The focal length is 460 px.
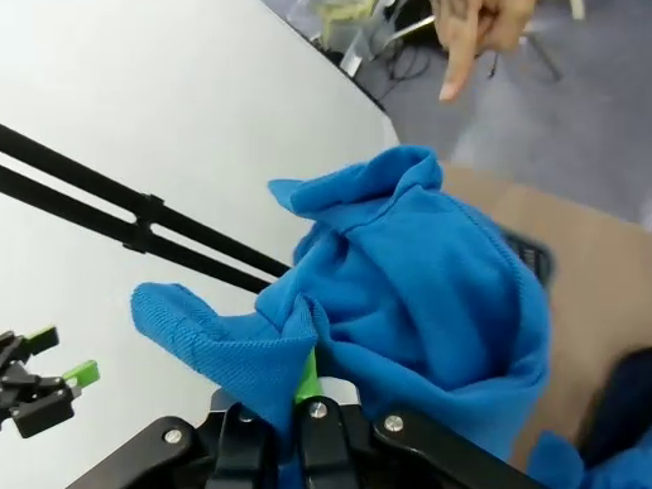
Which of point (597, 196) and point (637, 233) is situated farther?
point (597, 196)

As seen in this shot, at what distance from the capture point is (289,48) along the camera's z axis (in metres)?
1.303

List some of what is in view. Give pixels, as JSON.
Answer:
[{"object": "blue shirt", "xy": [423, 286]}]

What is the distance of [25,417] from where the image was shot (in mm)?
314

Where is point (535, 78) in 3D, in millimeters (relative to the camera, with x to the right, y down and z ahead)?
(772, -606, 1503)

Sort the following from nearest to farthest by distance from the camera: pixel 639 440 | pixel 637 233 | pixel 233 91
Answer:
pixel 639 440, pixel 637 233, pixel 233 91

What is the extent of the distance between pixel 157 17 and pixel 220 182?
0.410 metres

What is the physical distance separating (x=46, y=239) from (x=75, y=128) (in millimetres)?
204

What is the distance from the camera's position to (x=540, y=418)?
1.432 feet

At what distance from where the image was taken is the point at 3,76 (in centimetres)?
60.2

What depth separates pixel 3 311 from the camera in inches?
23.75

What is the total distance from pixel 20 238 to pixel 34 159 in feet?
1.073

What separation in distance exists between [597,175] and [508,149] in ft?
1.068

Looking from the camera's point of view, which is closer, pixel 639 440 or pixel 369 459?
pixel 369 459

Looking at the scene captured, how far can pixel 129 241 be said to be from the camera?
0.481 metres

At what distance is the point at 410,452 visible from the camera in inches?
3.61

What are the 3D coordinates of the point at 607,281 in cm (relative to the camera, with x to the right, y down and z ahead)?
(31.2, 3.8, 44.5)

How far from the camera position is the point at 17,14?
0.622m
